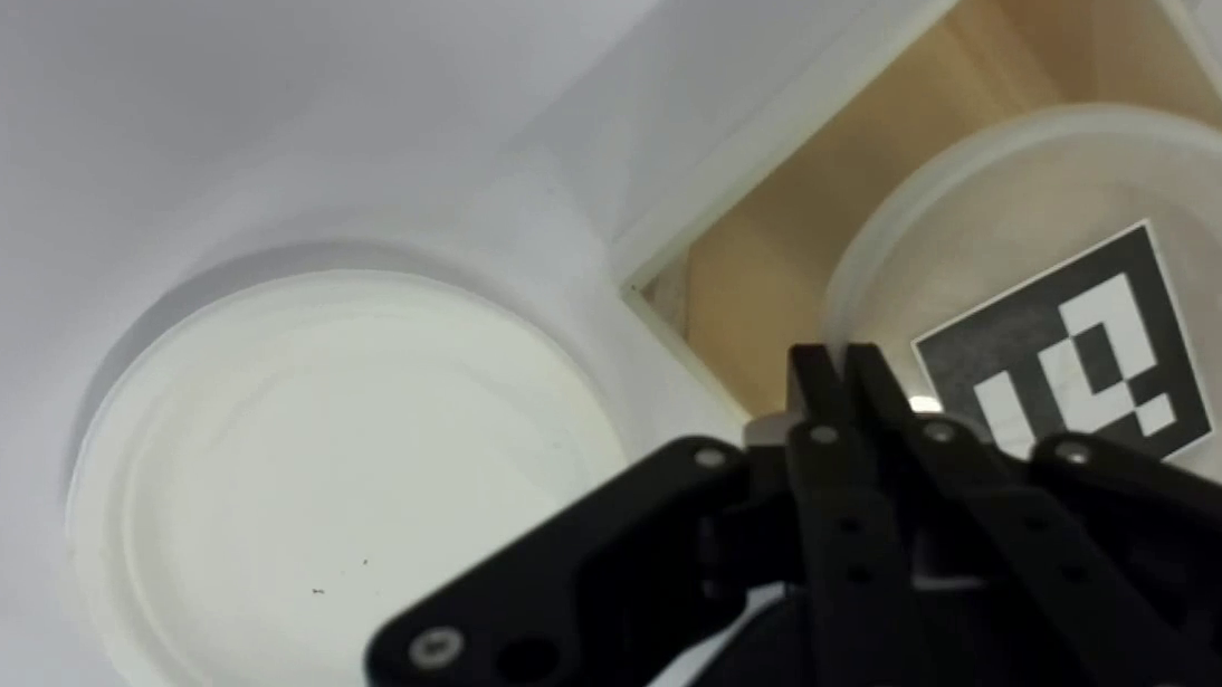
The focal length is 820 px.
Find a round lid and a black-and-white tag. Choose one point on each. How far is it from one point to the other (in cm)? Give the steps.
Round lid: at (352, 426), depth ≈ 23.1 cm
Black-and-white tag: at (1067, 359), depth ≈ 18.6 cm
Difference in the image plane ≈ 18.2 cm
Depth difference = 23.1 − 18.6 = 4.5 cm
Straight-line distance = √(difference in the image plane² + depth difference²) = √(18.2² + 4.5²) = 18.7 cm
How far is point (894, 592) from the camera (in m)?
0.09
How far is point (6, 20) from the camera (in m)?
0.20
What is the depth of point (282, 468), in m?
0.23
